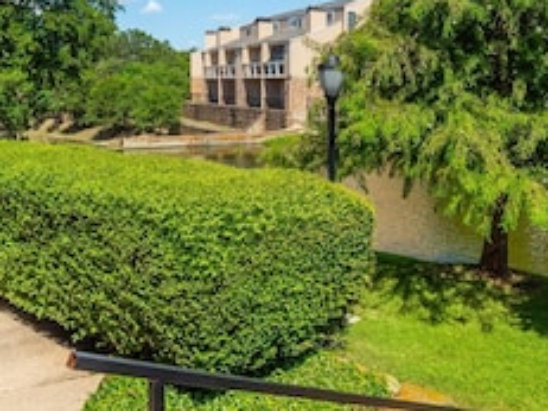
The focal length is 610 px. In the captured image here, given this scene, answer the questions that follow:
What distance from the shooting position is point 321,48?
8.76 metres

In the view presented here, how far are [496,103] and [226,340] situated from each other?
208 inches

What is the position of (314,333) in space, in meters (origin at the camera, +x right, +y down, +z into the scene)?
(0.34, 1.00, 5.20)

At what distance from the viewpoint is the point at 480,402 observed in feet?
21.2

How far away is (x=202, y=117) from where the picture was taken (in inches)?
2015

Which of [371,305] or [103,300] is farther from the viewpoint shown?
[371,305]

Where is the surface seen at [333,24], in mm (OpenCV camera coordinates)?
(4329, -13148, 42247)

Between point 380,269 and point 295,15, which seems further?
point 295,15

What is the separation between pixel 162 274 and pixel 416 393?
2.15 metres

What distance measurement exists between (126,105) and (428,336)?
127 feet

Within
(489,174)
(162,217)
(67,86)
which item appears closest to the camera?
(162,217)

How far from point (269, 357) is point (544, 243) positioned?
13205 millimetres

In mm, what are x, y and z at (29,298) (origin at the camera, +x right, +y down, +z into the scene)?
(-2110, 747, 5623)

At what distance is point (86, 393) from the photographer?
464 centimetres

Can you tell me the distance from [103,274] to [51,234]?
756mm

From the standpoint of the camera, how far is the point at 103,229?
4.61 m

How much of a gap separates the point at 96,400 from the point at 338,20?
40337 mm

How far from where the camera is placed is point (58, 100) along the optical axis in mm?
20836

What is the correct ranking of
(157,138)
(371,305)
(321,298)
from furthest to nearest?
(157,138) > (371,305) > (321,298)

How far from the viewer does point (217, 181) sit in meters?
4.87

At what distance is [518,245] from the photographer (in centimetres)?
1566

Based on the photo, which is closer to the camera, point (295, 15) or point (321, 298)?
point (321, 298)

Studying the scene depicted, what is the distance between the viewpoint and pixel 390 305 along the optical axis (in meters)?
9.26
